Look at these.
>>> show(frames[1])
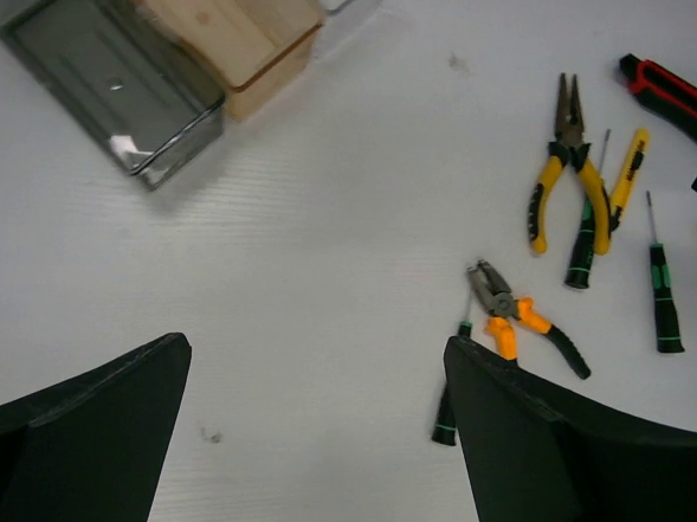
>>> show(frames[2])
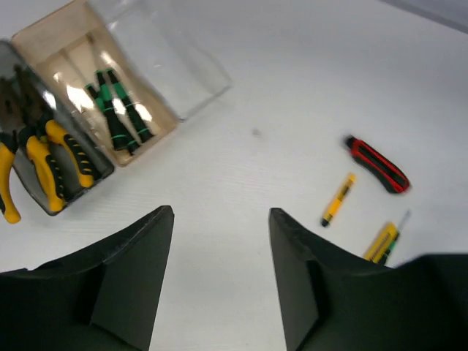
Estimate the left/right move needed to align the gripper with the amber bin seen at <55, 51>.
Left: 7.8 inches.
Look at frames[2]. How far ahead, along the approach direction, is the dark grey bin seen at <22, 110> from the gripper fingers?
About 6.6 inches.
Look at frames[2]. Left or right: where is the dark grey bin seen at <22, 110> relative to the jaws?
Left.
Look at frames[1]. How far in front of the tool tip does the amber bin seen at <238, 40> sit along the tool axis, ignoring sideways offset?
About 9.2 inches.
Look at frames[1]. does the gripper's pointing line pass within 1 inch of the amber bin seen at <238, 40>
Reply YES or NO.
NO.
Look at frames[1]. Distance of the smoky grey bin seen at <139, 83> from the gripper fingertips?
About 10.6 inches.
